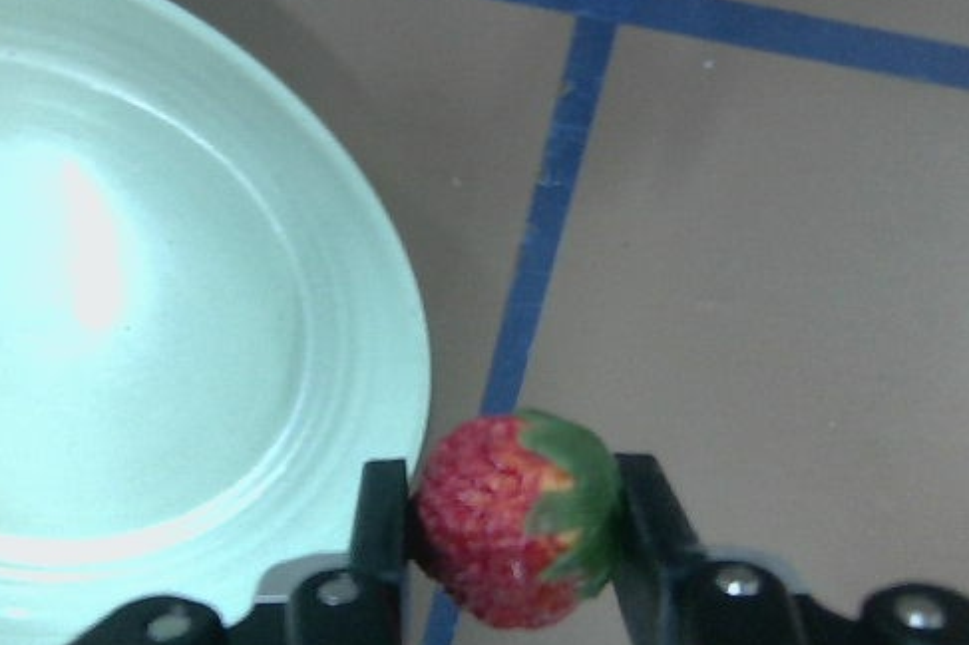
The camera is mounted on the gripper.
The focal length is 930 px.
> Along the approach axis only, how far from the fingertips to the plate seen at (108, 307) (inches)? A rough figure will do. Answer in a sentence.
Along the tool axis, the plate seen at (108, 307) sits beyond the tool tip by 2 inches.
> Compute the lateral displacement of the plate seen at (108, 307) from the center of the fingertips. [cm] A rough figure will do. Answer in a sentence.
Centering the tool tip on the plate seen at (108, 307) calls for a sideways translation of 9 centimetres to the left.
